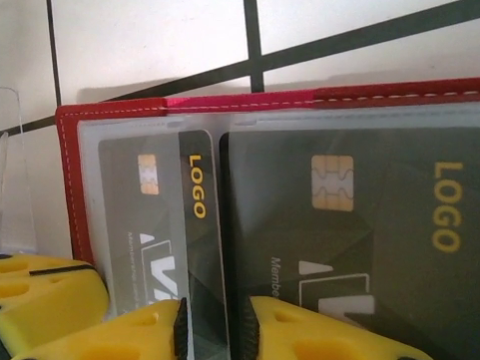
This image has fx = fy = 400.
Compared with the fingertips, the card holder near (x=395, y=218) sits off to the side by 3.0 cm to the right.
Before approaching the dark grey credit card near (x=362, y=226), the arm must first move 2.6 cm to the right and 3.1 cm up.
In the camera picture, the jaws need to travel toward the card holder near (x=395, y=218) by going up.
